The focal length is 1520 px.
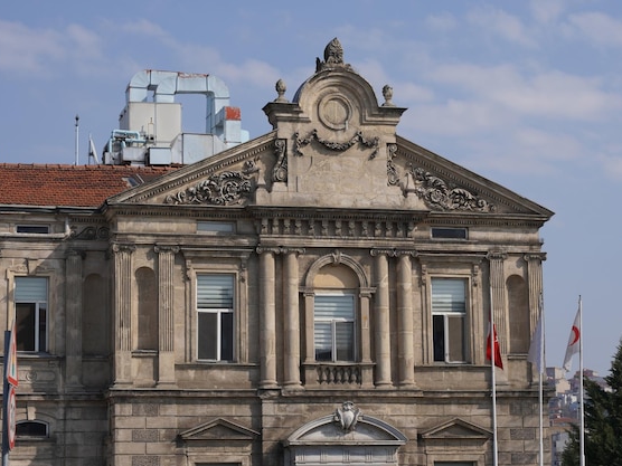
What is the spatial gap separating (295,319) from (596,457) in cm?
1321

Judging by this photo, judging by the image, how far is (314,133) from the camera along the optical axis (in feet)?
146

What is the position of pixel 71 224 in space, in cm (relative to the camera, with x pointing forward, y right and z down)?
(4420, -700, -26)

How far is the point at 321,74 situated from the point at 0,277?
1105cm

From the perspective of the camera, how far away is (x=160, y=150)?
5411cm

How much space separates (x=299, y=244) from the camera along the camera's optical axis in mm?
43937

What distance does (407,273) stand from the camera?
44.4 m

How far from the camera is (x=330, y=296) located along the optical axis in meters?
44.3

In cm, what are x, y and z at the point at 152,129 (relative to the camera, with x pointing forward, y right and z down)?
(5992, -626, -411)

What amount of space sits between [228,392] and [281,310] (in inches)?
114

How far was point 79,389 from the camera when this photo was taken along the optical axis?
43.4 meters

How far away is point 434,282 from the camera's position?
1786 inches

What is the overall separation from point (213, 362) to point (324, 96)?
8.56 metres

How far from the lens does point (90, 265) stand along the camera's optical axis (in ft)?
145

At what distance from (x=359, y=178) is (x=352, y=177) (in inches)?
8.0

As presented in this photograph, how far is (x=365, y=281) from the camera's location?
145 ft

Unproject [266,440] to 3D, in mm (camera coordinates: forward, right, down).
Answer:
(42559, -1241, 5842)

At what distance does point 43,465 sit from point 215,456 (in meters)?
4.94
